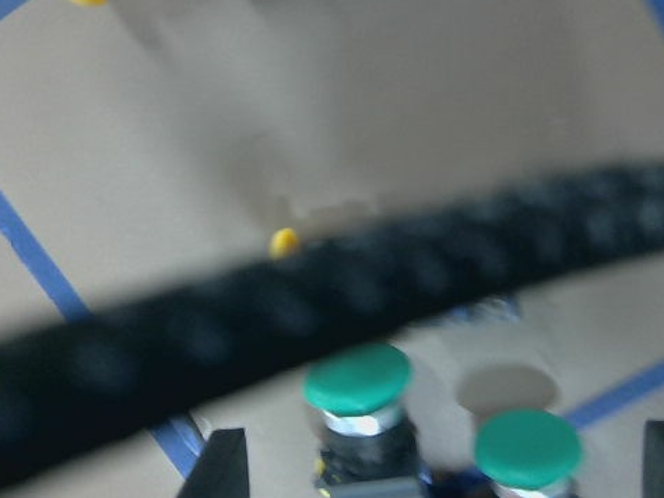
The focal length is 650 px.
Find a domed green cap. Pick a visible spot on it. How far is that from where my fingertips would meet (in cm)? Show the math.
Where the fingertips would meet: pixel (439, 439), depth ≈ 16.0 cm
Domed green cap: pixel (527, 448), depth ≈ 24.1 cm
Forward = object depth − fingertip depth = 24.1 − 16.0 = 8.1 cm
Right of the fingertips ≈ 3.9 cm
Down from the fingertips ≈ 3.2 cm
Straight-line distance = √(forward² + right² + down²) = √(8.1² + 3.9² + 3.2²) = 9.5 cm
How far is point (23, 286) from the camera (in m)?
0.252
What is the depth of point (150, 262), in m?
0.251
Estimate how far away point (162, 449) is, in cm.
27.1
